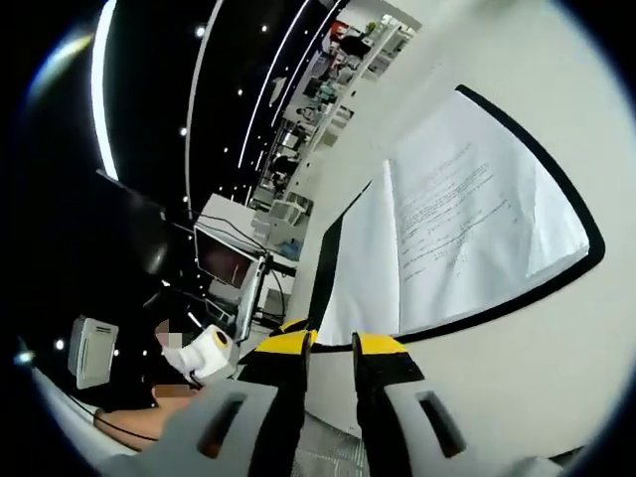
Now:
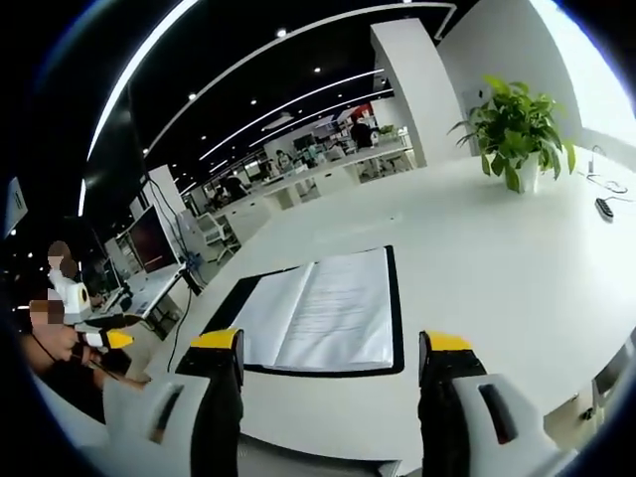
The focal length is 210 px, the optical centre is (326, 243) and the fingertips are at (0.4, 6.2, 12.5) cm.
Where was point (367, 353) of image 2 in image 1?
[547, 243]
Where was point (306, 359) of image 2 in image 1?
[446, 301]
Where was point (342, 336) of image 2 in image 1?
[487, 231]
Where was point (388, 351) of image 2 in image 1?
[574, 223]
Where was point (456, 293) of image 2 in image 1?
out of view
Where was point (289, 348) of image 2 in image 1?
[412, 293]
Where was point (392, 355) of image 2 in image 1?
[582, 228]
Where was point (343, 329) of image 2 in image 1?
[482, 218]
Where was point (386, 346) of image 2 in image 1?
[567, 214]
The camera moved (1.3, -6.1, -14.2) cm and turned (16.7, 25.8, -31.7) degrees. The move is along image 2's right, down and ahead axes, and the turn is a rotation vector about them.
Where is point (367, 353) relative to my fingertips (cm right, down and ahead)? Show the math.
Match in image 1: (547, 243)
Lens distortion: too large to triangulate
Depth by eye: about 25.3 cm
Right of the camera: about 5.5 cm
Down from the camera: about 15.0 cm
From the fingertips = (right, down, depth) - fingertips = (5.5, 15.0, 25.3) - (0.4, 6.2, 12.5) = (5.1, 8.8, 12.8) cm
Between the fingers? no
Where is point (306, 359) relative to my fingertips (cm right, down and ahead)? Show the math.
Match in image 1: (446, 301)
Lens distortion: too large to triangulate
Depth by eye: about 28.3 cm
Right of the camera: about -3.0 cm
Down from the camera: about 17.6 cm
From the fingertips = (right, down, depth) - fingertips = (-3.0, 17.6, 28.3) - (0.4, 6.2, 12.5) = (-3.4, 11.4, 15.8) cm
Between the fingers? no
